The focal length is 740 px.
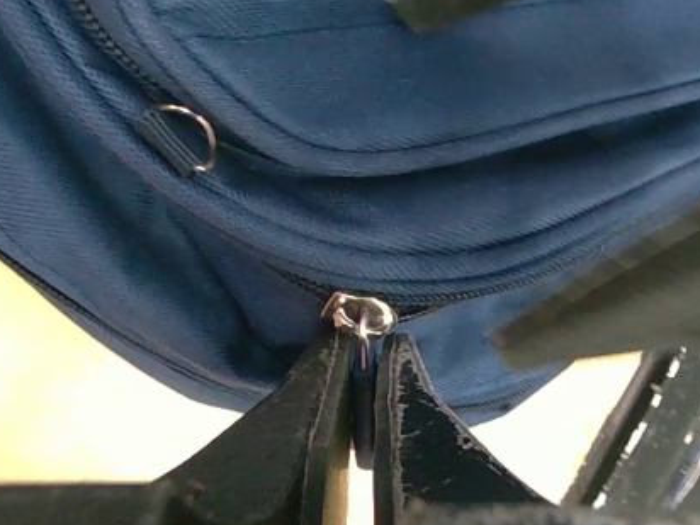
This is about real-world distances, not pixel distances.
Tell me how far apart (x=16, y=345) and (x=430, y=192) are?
0.535ft

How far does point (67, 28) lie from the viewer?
11.2cm

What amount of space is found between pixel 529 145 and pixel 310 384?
7.3 centimetres

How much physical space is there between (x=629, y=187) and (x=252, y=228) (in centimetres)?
8.7

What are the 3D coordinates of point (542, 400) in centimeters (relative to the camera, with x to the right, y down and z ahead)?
(9.7, 6.9, 36.4)

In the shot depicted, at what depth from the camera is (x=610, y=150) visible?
0.525ft

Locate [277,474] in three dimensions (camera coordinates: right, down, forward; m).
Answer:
(-0.007, 0.022, 0.079)

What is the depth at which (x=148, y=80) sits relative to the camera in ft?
0.38

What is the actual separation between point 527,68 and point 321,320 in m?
0.07

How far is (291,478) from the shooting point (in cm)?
7.7

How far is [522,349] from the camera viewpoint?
0.10 meters

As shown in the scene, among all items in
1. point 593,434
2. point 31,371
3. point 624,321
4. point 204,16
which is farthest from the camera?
point 593,434

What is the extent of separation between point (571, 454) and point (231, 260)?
293 mm

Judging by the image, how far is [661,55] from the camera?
163 millimetres

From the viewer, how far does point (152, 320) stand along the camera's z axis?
0.15 meters

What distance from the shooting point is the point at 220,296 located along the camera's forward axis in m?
0.16

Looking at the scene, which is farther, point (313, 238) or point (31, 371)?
point (31, 371)

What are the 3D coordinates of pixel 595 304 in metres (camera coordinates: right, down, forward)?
(0.032, 0.005, 0.093)

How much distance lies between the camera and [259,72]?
0.12 meters

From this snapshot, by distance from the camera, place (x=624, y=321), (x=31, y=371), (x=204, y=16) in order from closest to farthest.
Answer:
(x=624, y=321), (x=204, y=16), (x=31, y=371)

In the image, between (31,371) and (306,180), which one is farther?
(31,371)

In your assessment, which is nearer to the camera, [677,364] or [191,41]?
[191,41]

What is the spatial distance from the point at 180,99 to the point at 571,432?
0.32 metres
